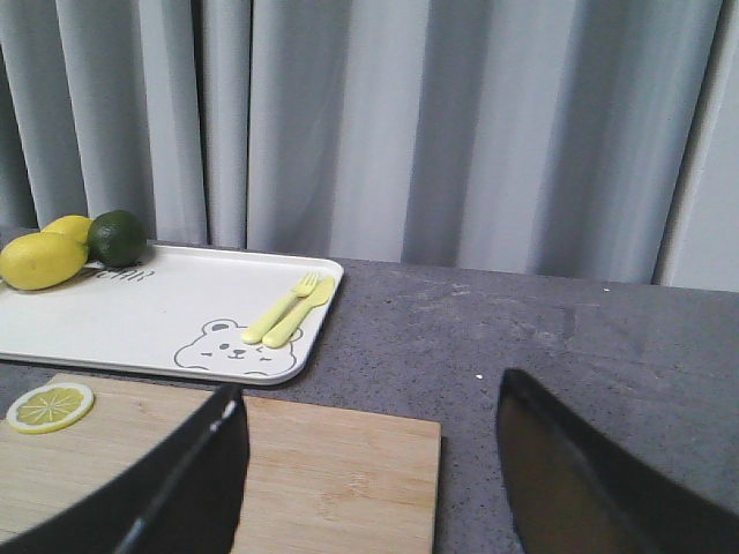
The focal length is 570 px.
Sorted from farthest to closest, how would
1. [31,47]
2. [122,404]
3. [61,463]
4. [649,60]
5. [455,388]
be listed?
[31,47] → [649,60] → [455,388] → [122,404] → [61,463]

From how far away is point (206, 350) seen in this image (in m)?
0.55

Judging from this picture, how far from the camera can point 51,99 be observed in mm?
792

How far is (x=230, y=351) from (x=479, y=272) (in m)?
0.35

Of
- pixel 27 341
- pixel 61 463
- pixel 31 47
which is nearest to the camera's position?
pixel 61 463

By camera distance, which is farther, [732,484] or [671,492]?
[732,484]

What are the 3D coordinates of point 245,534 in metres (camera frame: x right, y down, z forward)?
(-0.072, 0.161, 0.341)

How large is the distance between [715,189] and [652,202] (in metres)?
0.07

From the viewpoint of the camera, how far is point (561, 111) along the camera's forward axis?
67.5 centimetres

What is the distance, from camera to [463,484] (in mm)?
403

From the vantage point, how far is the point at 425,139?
2.362 feet

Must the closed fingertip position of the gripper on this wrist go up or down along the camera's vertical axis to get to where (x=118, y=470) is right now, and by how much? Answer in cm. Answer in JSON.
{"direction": "down", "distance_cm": 10.7}

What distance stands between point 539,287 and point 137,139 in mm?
584

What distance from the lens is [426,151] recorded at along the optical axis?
2.390ft

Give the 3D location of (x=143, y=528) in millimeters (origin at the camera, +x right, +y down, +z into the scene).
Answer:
(-26, 31, 67)

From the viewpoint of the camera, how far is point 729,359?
1.861 ft

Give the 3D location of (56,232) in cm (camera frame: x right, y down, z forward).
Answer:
(-36.0, -3.6, 66.6)

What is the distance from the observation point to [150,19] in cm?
68.6

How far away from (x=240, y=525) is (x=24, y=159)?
2.951ft

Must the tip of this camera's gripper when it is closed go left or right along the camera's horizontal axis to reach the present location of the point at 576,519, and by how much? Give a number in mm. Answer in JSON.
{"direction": "right", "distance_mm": 25}

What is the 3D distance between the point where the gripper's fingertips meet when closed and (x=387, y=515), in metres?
0.27

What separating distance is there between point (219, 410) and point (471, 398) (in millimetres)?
423

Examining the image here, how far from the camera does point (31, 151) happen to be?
81.0cm

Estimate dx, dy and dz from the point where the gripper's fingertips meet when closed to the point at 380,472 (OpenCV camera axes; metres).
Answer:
(0.007, 0.110, 0.273)

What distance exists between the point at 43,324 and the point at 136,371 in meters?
0.15

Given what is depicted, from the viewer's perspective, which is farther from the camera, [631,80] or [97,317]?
[631,80]

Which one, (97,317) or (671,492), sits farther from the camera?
(97,317)
